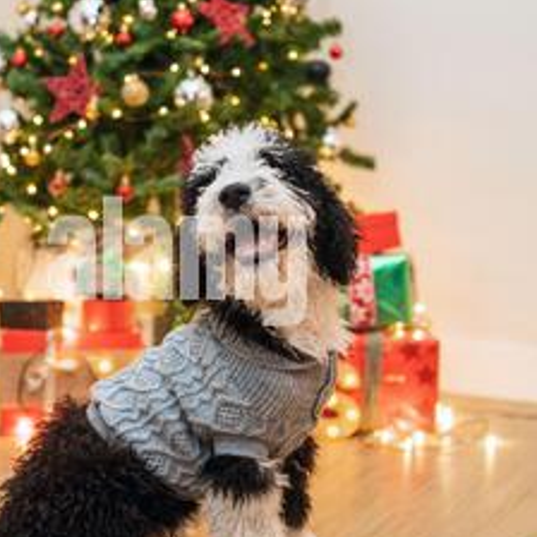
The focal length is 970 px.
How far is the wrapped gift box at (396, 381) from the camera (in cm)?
274.8
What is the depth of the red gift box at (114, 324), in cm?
287.5
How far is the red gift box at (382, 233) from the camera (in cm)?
304.3
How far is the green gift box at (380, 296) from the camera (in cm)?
286.3
